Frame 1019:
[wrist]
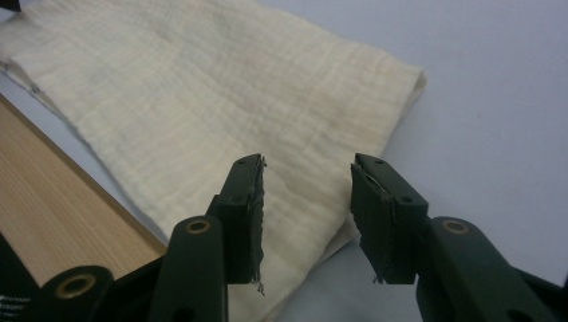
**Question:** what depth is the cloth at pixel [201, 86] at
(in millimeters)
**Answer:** 183 millimetres

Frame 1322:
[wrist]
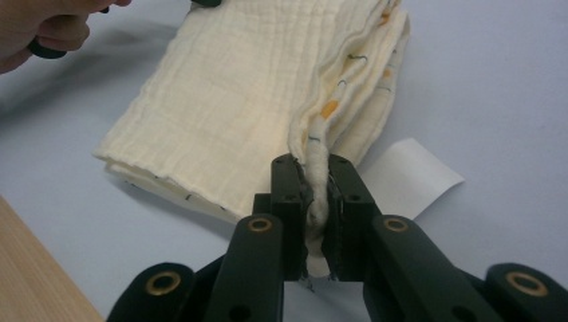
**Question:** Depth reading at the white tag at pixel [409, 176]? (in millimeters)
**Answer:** 130 millimetres

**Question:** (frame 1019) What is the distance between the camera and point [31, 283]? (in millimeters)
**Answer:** 143 millimetres

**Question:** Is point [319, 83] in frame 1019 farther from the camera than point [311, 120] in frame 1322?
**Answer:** yep

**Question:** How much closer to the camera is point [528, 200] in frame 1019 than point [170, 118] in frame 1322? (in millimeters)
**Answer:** 38 millimetres

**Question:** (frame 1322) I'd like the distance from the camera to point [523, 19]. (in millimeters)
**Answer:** 156 millimetres

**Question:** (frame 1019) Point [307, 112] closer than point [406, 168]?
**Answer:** nope

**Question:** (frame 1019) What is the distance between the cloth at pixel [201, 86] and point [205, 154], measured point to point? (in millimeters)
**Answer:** 51 millimetres

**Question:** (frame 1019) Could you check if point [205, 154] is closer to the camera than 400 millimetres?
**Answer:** yep

